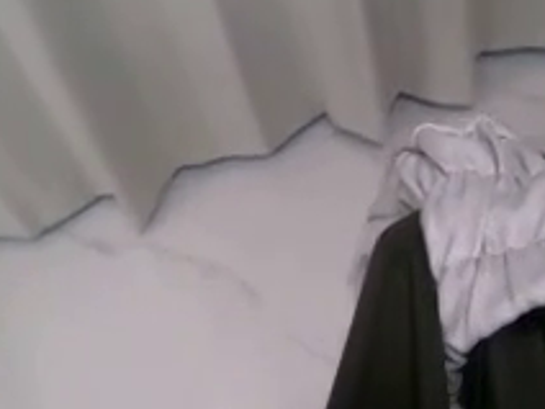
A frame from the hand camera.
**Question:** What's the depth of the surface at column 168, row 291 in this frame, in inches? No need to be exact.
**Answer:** Around 52 inches.

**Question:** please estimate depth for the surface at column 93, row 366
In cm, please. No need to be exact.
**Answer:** That's 125 centimeters.

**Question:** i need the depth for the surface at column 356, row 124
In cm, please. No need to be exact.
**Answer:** The depth is 143 centimeters.

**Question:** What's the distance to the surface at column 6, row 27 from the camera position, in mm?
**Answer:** That's 1193 millimeters.

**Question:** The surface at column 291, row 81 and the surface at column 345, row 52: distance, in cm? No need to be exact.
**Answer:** I'd say 12 centimeters.

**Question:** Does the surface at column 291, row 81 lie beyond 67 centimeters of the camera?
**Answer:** yes

